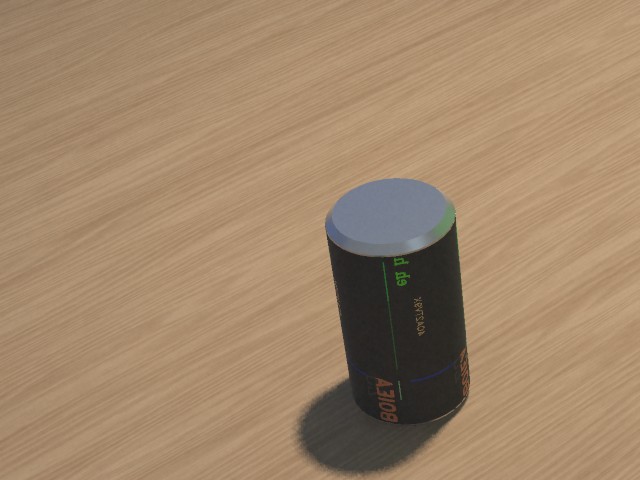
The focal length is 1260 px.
Width-wise, the can comes in at 0.06 m.
The overall length of the can works out to 0.13 m.
From the look of it, the can is 0.63 m from the camera.
